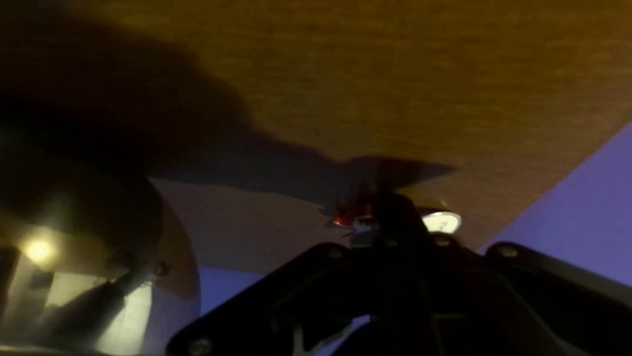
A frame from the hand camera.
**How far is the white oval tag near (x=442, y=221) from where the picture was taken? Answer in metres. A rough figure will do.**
0.17 metres.

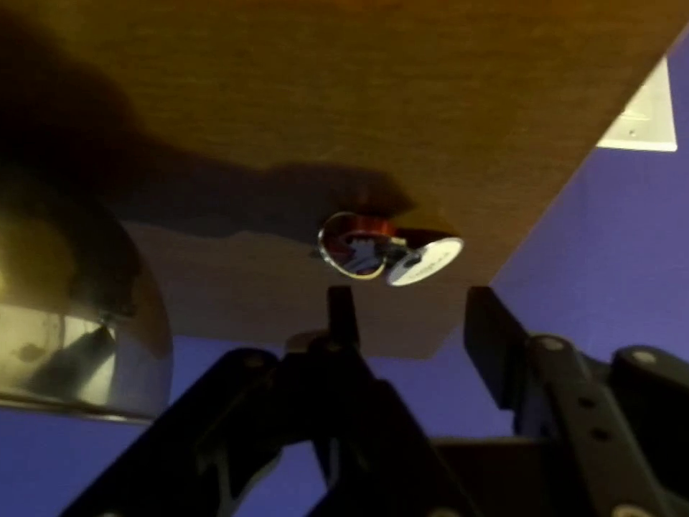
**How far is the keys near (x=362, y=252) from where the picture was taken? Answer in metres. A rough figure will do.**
0.18 metres.

